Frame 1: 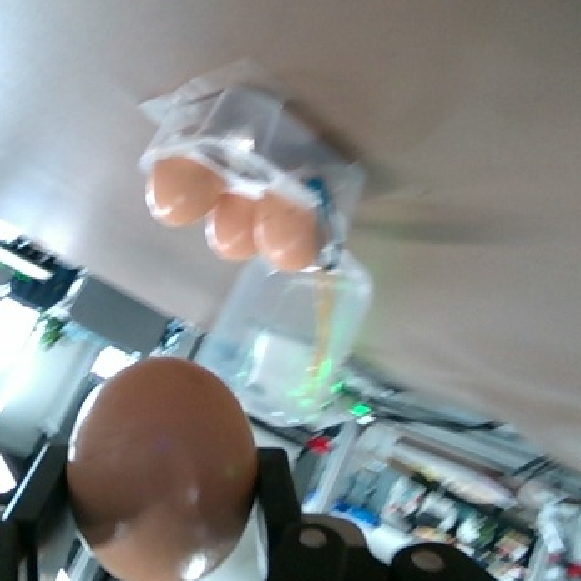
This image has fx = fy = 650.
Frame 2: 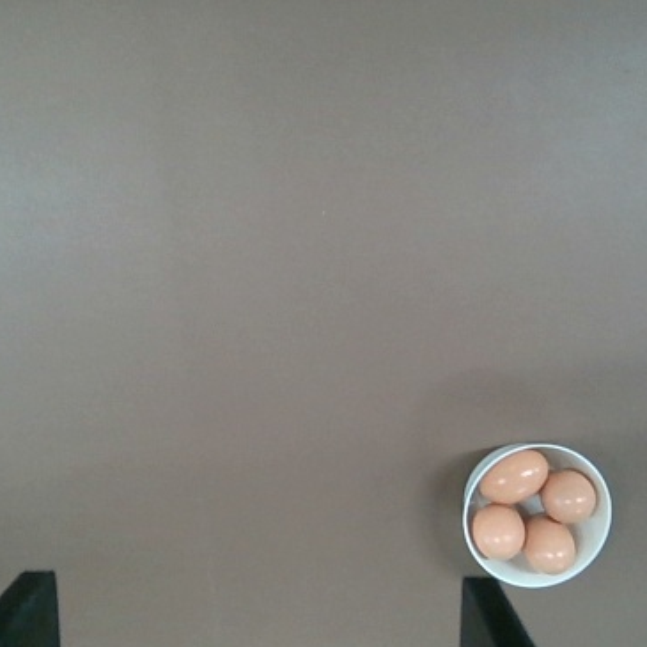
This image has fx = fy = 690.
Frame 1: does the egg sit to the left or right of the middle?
Left
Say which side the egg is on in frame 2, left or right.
Right
